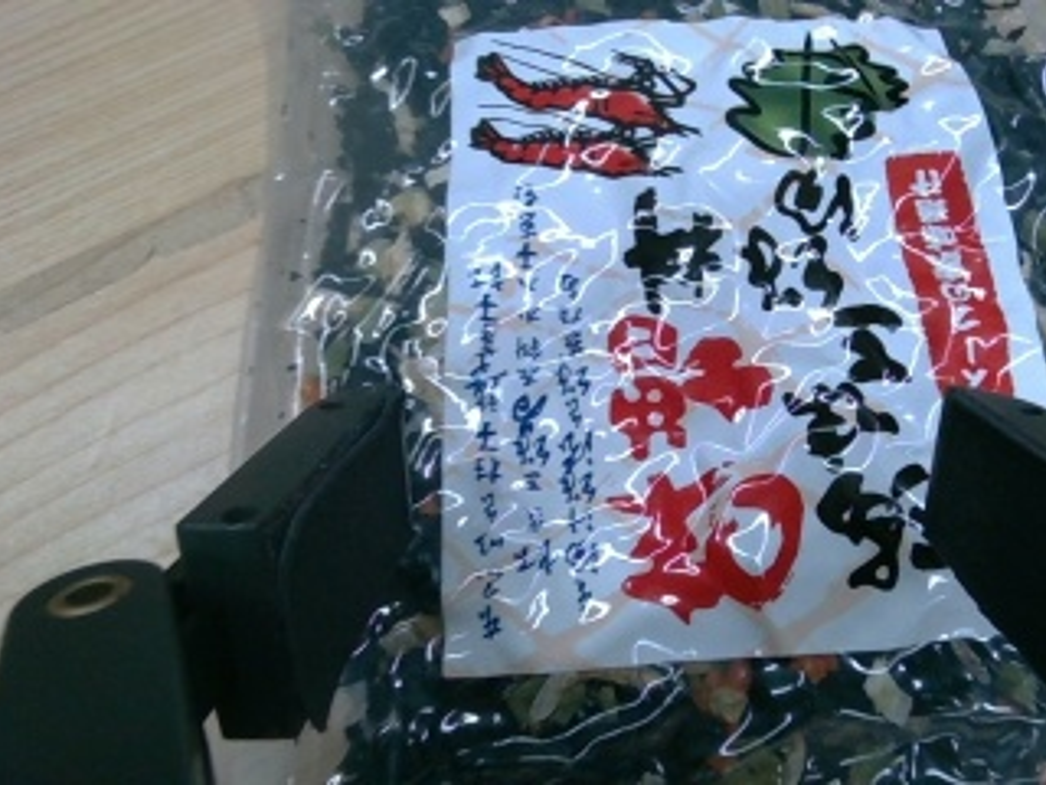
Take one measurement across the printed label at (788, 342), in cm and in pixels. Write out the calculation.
True size ≈ 9.8 cm
Opposite edges: (448, 352), (1033, 335)
Size in pixels = sqrt((1033 - 448)^2 + (352 - 335)^2) = 585 px
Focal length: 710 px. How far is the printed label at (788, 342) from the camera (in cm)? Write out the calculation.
Depth = focal length * true size / size in pixels = 710 * 9.8 / 585 = 11.9 cm
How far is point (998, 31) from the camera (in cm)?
14.2
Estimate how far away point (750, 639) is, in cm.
10.4
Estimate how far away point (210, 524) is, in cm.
6.1
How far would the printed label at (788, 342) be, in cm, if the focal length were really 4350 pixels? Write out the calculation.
Depth = focal length * true size / size in pixels = 4350 * 9.8 / 585 = 72.9 cm
